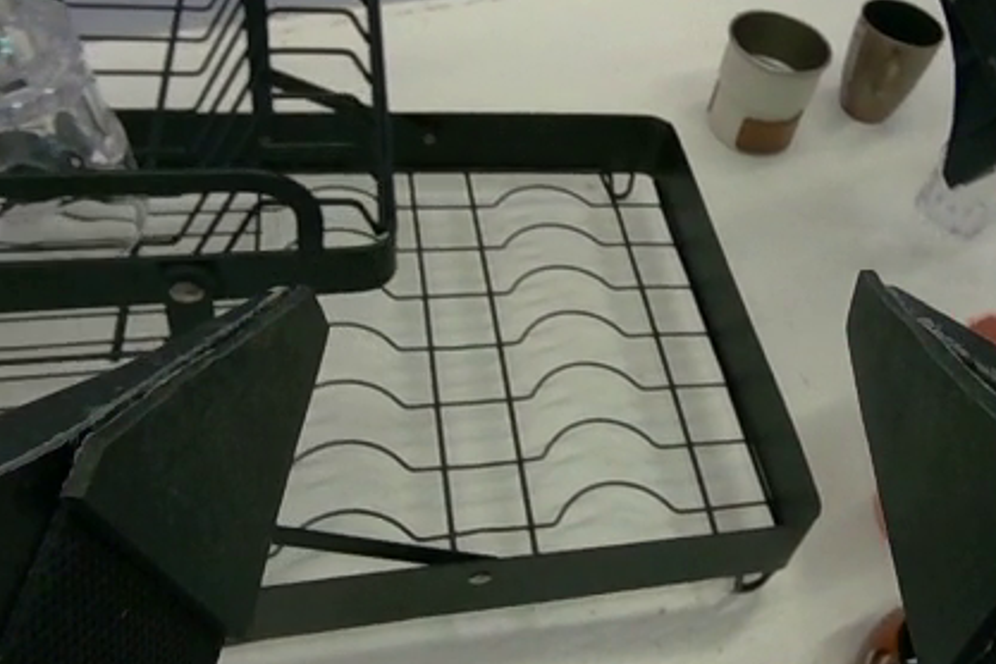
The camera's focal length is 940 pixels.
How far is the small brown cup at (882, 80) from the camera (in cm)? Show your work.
Real size ≈ 10.0 cm
Edge pixels: (868, 123), (909, 3)
Size in pixels = √((909 − 868)² + (123 − 3)²) = 127 px
Depth = focal length × real size ÷ size in pixels = 940 × 10.0 ÷ 127 = 74.0 cm
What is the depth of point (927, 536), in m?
0.114
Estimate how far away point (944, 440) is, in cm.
10.7
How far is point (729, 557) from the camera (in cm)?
41.8
